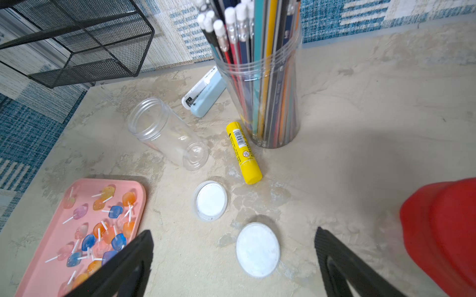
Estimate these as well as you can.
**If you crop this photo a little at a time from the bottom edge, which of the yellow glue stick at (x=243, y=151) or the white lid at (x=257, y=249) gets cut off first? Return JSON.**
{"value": "the white lid"}

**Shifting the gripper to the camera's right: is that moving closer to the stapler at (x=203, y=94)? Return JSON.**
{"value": "no"}

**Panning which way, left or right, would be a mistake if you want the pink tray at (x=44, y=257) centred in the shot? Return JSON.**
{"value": "right"}

